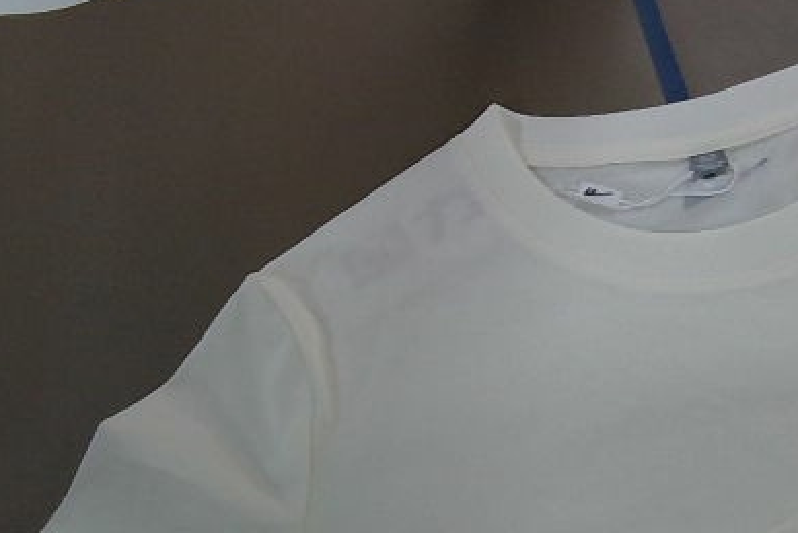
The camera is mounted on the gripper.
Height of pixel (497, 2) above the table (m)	0.00
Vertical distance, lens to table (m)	0.36
